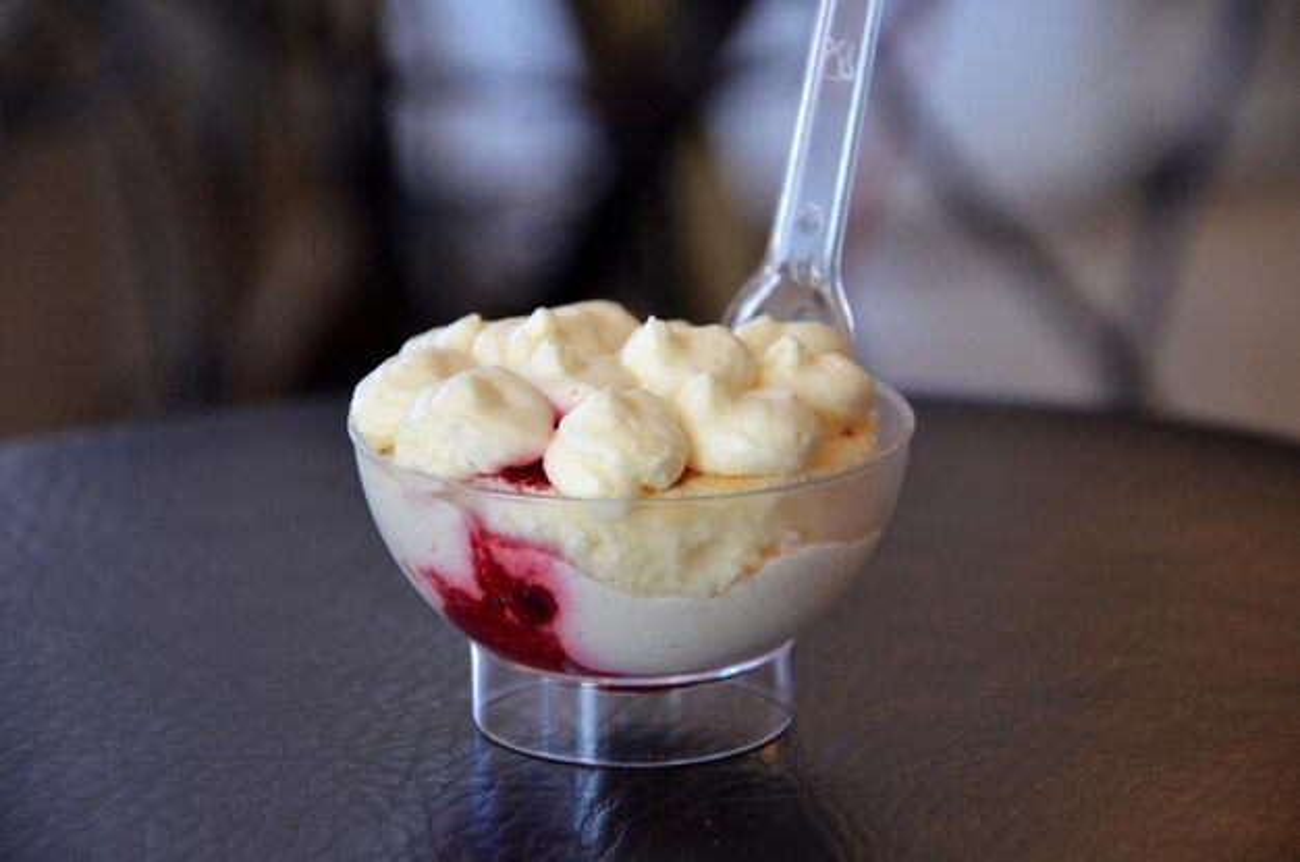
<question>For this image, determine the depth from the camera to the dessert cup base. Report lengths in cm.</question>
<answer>Close to 40 centimeters.</answer>
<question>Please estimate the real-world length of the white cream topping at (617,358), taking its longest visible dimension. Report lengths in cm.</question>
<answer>close to 7 centimeters</answer>
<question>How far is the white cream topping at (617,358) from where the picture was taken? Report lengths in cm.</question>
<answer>I'd estimate 40 centimeters.</answer>
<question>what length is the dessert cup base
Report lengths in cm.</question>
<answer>It measures roughly 5 centimeters.</answer>
